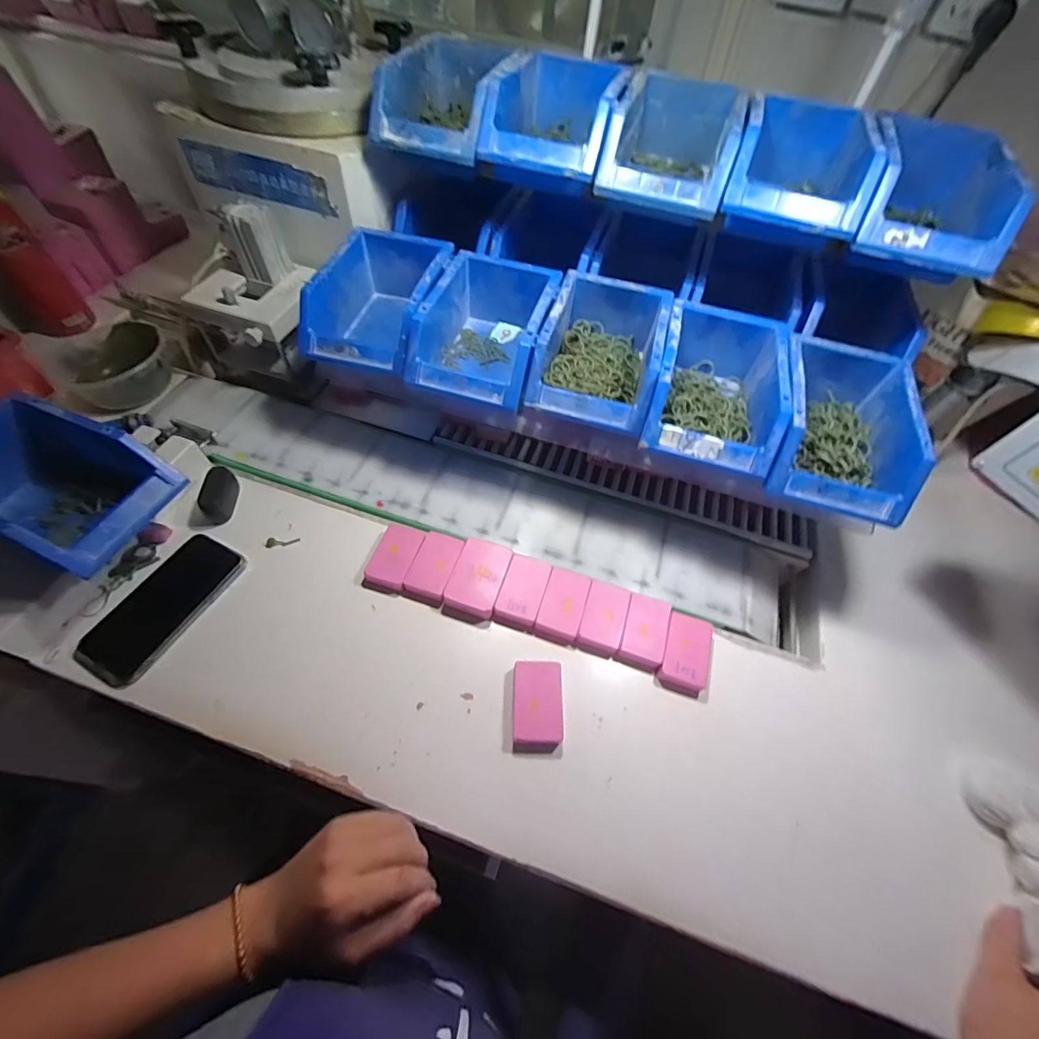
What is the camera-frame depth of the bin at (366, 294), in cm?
51.7
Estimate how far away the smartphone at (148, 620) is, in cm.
45.9
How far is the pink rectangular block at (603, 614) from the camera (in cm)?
47.6
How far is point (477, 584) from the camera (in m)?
0.47
